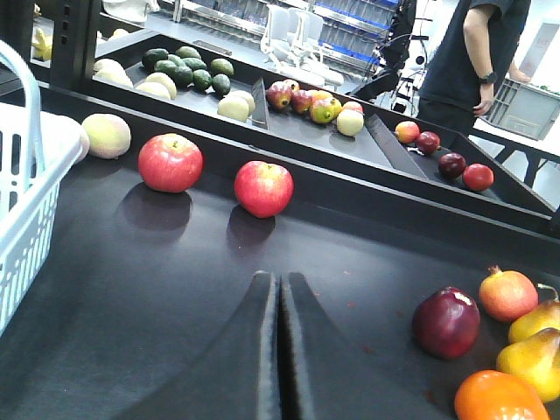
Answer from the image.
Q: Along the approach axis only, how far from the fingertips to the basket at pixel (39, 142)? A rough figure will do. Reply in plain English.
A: Around 24cm to go.
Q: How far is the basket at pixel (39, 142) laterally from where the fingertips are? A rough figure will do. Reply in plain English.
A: Roughly 18cm left for the basket at pixel (39, 142).
